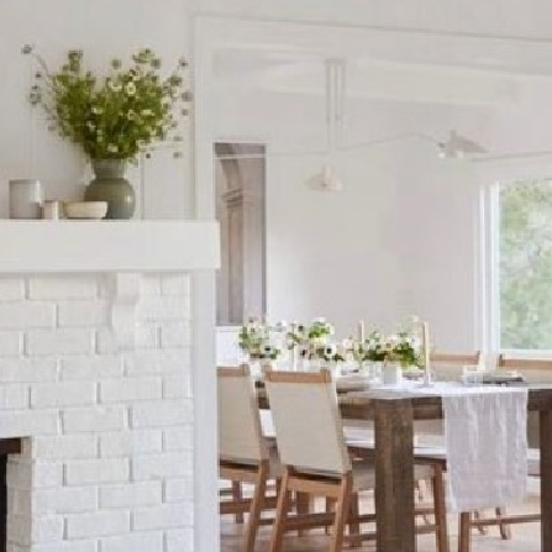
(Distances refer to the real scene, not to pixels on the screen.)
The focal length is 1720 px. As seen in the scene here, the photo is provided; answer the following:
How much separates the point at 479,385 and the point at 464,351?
284 cm

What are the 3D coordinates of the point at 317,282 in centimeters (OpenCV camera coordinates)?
(25, 4, 1019)

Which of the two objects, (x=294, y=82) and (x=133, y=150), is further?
(x=294, y=82)

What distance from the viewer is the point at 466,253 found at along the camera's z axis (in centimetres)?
1028

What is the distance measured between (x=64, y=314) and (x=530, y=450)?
5.53m

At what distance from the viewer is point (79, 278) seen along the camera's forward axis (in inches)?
182

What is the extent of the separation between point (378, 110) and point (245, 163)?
1002 mm

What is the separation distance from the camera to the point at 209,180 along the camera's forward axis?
16.4 feet

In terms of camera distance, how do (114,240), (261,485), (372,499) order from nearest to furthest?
(114,240) → (261,485) → (372,499)

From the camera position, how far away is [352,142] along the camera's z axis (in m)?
10.3

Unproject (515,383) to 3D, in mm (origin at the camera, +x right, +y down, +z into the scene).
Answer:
(1055, 474, 7518)

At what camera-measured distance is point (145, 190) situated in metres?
4.93

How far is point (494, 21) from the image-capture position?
18.2 ft

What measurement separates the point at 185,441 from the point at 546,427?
9.62 ft

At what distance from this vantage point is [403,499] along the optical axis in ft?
22.2

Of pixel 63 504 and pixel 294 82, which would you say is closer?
pixel 63 504

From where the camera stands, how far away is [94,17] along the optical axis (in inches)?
190

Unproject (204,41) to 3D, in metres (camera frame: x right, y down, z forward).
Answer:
(-0.21, -0.68, 5.02)

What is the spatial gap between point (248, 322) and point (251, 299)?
0.48m

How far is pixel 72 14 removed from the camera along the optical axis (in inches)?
188

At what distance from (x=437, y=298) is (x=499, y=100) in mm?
1311

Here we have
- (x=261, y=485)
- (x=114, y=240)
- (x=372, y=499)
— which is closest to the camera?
(x=114, y=240)

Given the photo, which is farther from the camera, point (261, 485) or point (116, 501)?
point (261, 485)
